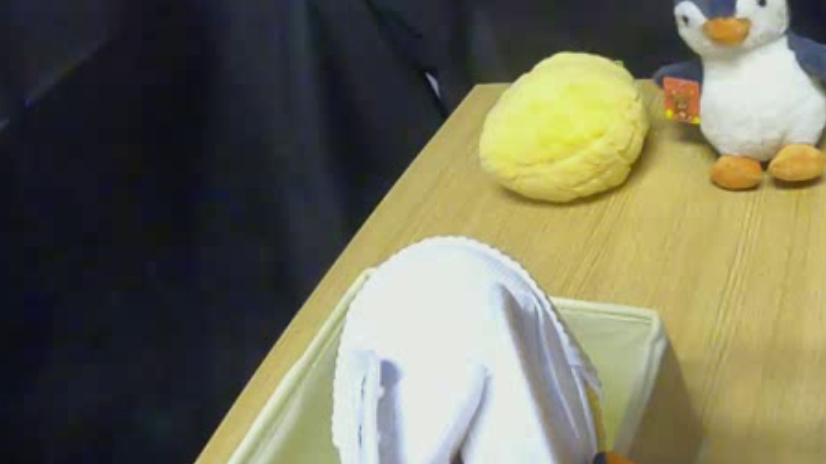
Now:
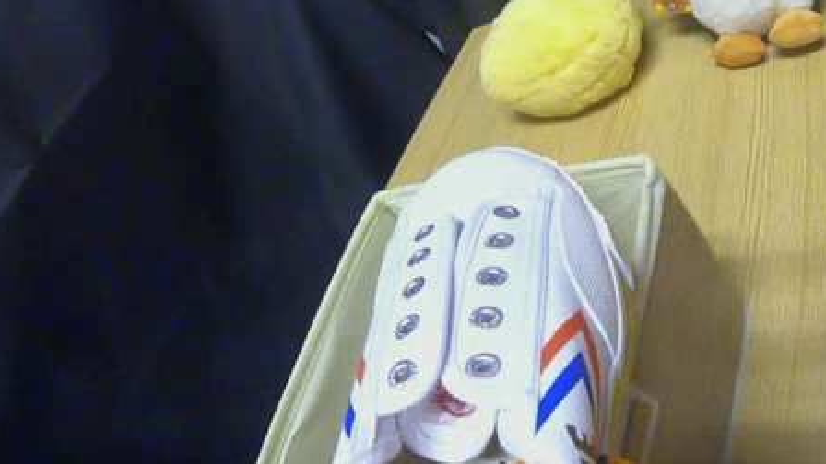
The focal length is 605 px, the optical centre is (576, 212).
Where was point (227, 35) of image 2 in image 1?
[232, 34]
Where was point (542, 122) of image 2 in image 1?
[529, 203]
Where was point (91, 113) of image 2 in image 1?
[80, 84]
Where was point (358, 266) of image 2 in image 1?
[330, 324]
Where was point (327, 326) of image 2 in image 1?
[295, 381]
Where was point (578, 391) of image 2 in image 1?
moved
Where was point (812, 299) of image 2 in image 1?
[761, 432]
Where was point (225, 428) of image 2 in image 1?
[139, 424]
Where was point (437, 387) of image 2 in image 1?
moved
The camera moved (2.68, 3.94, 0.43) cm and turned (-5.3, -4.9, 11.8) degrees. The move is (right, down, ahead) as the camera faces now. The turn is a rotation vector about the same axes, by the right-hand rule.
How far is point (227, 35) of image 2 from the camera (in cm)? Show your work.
Match in image 1: (232, 34)
Lens distortion: too large to triangulate
Depth by eye ~ 82.8 cm
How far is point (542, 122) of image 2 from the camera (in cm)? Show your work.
Match in image 1: (529, 203)
Lens distortion: too large to triangulate
Depth by eye ~ 59.3 cm
